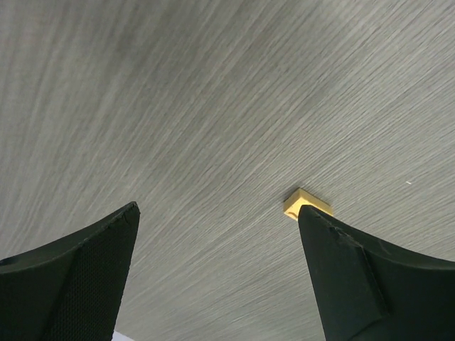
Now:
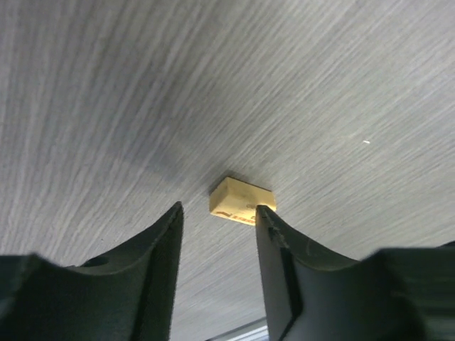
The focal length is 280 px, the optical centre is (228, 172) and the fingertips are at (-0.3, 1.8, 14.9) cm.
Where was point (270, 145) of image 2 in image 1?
[338, 173]
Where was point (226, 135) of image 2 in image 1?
[311, 160]
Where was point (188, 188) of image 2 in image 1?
[274, 195]
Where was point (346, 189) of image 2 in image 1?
[391, 220]
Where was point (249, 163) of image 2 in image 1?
[321, 183]
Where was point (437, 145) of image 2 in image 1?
out of view
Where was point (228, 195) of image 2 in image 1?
[299, 200]
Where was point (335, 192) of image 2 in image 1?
[382, 221]
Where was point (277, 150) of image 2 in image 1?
[343, 177]
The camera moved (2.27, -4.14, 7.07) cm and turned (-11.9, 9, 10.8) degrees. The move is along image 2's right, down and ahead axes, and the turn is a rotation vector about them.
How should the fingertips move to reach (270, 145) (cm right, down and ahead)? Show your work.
In image 1: (338, 173)
Lens distortion: small
Without the rotation = (338, 173) rotated by (11.9, -9, -10.8) degrees = (285, 99)
Parallax in y = 99 - 145 = -46 px
Pixels from centre = 99 - 172 = -73 px
Depth = (focal length * move down - pixels from centre * move ahead) / parallax = (280 * (-4.14) - (-73) * 7.07) / (-46) = (-1159.2 - (-516.11)) / (-46) = -643.09 / (-46) = 14.0 cm
Right of the camera = (x - centre x) * depth / focal length = (270 - 228) * 14.0 / 280 = 2.1 cm
Down from the camera = (y - centre y) * depth / focal length = (145 - 172) * 14.0 / 280 = -1.4 cm
Offset = (right, down, depth) - fingertips = (2.1, -1.4, 14.0) - (-0.3, 1.8, 14.9) = (2.4, -3.2, -0.9) cm
Is that point where the fingertips would close? no
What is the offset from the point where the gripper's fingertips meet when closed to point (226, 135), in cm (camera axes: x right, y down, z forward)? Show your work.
In image 1: (311, 160)
Lens distortion: small
Without the rotation = (311, 160) rotated by (11.9, -9, -10.8) degrees = (258, 90)
Parallax in y = 90 - 135 = -45 px
Pixels from centre = 90 - 172 = -82 px
Depth = (focal length * move down - pixels from centre * move ahead) / parallax = (280 * (-4.14) - (-82) * 7.07) / (-45) = (-1159.2 - (-579.74)) / (-45) = -579.46 / (-45) = 12.9 cm
Right of the camera = (x - centre x) * depth / focal length = (226 - 228) * 12.9 / 280 = -0.1 cm
Down from the camera = (y - centre y) * depth / focal length = (135 - 172) * 12.9 / 280 = -1.7 cm
Offset = (right, down, depth) - fingertips = (-0.1, -1.7, 12.9) - (-0.3, 1.8, 14.9) = (0.2, -3.5, -2.0) cm
Is that point where the fingertips would close? no
